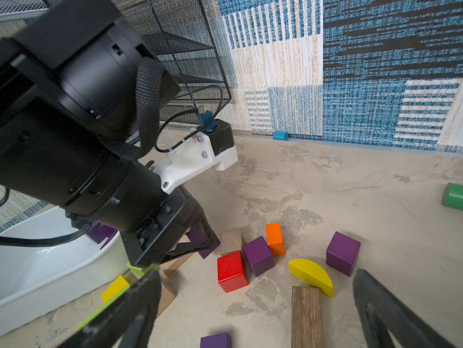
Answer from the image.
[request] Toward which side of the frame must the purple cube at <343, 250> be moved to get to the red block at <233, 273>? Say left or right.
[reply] Left
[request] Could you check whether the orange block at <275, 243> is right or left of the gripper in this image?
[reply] Right
